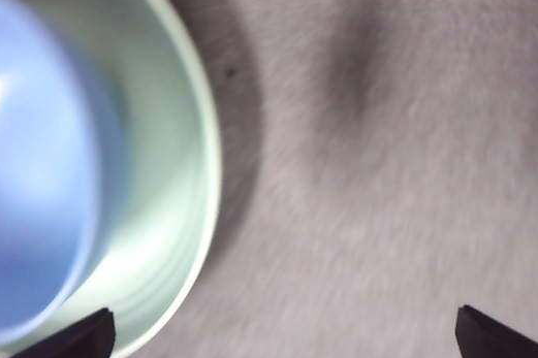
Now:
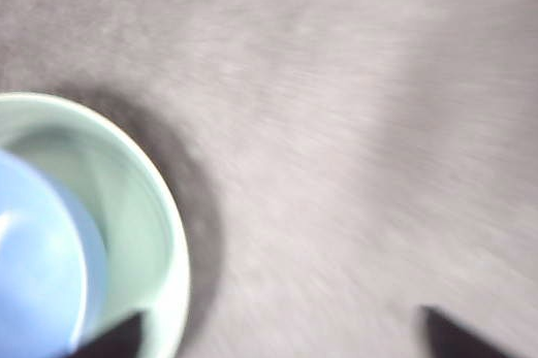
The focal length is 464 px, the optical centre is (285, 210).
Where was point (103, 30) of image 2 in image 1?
out of view
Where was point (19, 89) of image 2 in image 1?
out of view
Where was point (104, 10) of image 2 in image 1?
out of view
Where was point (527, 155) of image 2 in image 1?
out of view
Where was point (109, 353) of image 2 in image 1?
on the gripper
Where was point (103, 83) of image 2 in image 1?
out of view
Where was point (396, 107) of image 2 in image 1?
out of view
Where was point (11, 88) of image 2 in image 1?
out of view
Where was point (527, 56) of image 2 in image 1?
out of view
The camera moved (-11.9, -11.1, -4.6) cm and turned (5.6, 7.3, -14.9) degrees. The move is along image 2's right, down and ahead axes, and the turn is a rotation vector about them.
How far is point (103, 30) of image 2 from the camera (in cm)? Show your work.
Same point in image 1: out of view, so can't triangulate
Depth ~ 27.2 cm
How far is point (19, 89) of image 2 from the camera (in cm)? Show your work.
Same point in image 1: out of view, so can't triangulate
Depth ~ 28.2 cm
